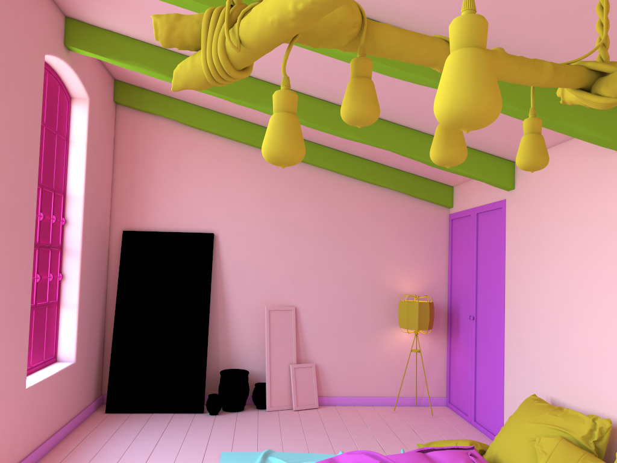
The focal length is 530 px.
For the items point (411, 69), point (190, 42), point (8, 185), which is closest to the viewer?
point (190, 42)

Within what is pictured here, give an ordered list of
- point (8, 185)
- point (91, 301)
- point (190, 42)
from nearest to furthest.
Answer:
1. point (190, 42)
2. point (8, 185)
3. point (91, 301)

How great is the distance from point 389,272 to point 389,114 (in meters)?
2.63

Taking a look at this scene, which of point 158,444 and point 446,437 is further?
point 446,437

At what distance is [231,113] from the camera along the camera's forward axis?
6799mm

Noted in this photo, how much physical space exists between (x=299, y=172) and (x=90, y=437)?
13.0ft

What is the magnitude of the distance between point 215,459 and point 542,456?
284 centimetres

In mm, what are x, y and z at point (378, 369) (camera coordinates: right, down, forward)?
(923, 1745, 7089)

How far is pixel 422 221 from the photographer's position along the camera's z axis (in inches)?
285

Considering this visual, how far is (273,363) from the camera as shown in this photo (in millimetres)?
6749

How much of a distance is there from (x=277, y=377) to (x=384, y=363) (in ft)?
4.74

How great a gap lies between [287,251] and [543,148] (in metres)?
5.47

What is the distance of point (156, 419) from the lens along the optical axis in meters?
6.12

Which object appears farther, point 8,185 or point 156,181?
point 156,181

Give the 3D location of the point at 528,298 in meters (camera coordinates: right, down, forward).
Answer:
(2.09, 0.58, 5.09)

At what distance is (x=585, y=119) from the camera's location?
3592 millimetres

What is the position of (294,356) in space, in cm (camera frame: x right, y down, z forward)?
(-17, 153, 688)

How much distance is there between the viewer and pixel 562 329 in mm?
4497

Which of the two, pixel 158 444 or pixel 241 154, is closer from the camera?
pixel 158 444

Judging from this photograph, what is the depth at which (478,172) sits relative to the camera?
5.41 m

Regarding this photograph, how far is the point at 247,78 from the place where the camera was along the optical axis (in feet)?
17.2

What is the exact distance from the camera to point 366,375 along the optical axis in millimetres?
7072

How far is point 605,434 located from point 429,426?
9.01ft
